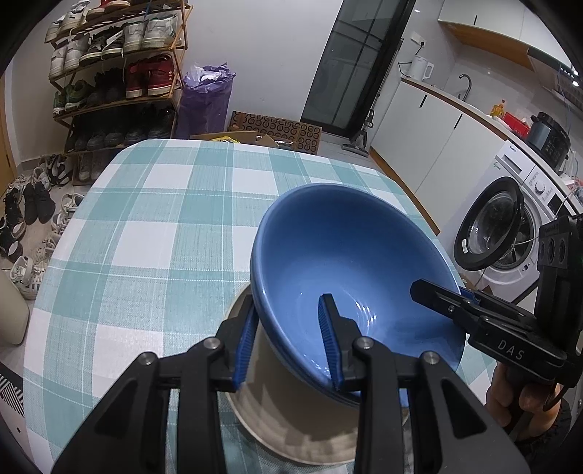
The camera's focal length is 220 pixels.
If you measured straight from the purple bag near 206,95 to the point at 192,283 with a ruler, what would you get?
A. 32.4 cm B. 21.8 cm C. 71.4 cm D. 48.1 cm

C

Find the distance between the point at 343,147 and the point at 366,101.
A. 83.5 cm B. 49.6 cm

B

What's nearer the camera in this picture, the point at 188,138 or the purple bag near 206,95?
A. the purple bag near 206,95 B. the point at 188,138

A

